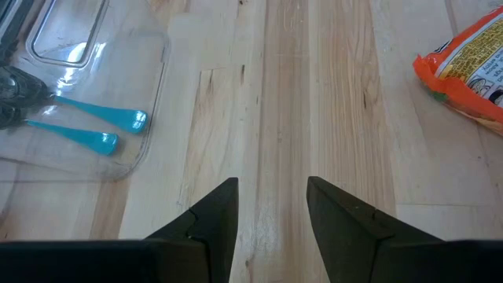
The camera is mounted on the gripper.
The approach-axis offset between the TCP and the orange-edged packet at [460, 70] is 3.5 cm.
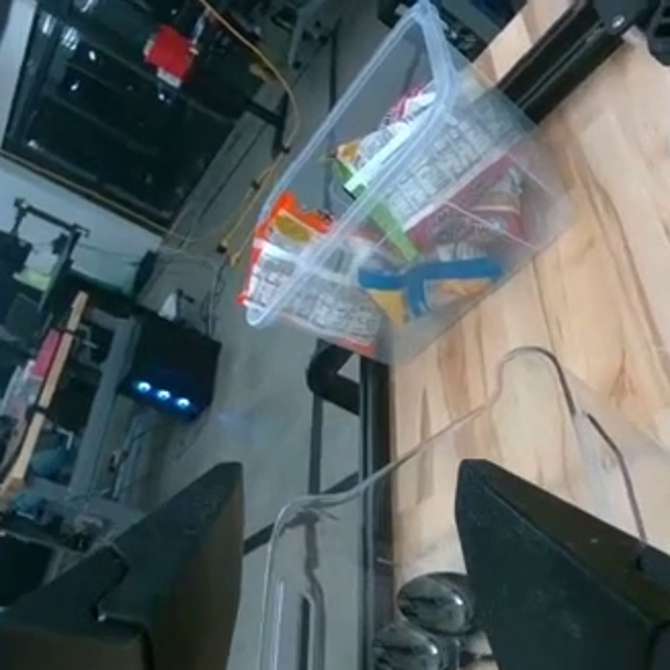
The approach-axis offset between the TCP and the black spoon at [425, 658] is 23.1 cm.
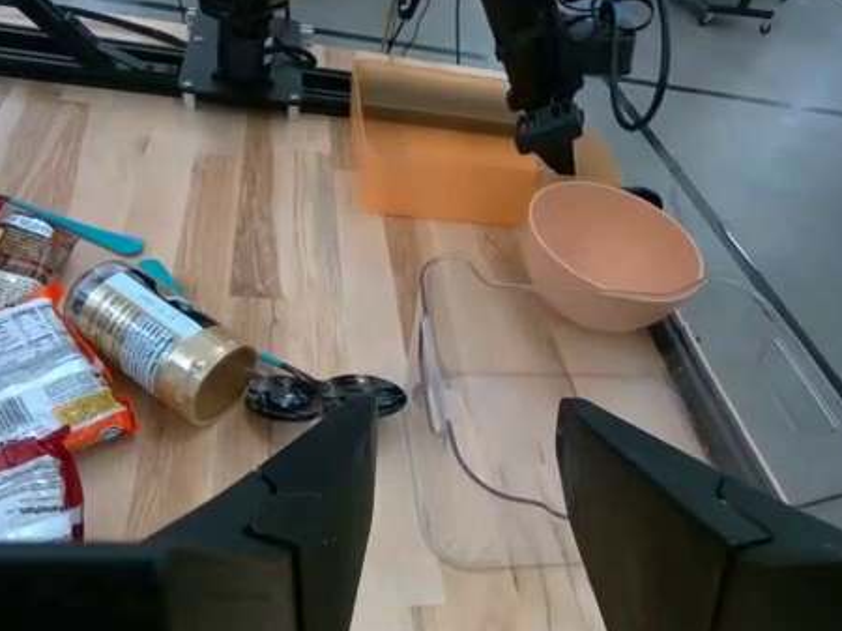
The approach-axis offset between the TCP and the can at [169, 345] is 23.3 cm.
